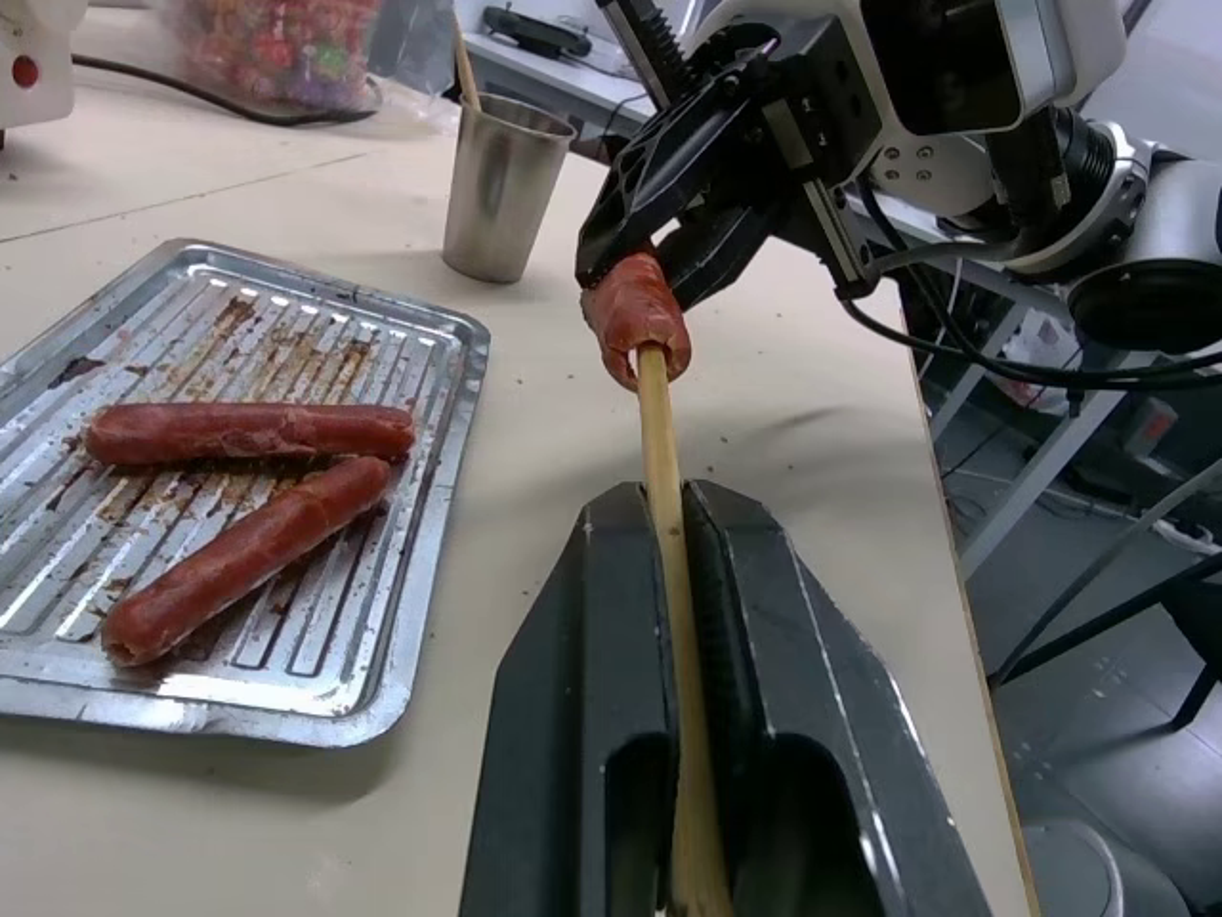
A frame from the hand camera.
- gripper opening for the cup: 5cm
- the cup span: 10cm
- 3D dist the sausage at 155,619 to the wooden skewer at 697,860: 15cm
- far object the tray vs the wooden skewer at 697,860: the tray
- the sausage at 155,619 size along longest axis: 9cm
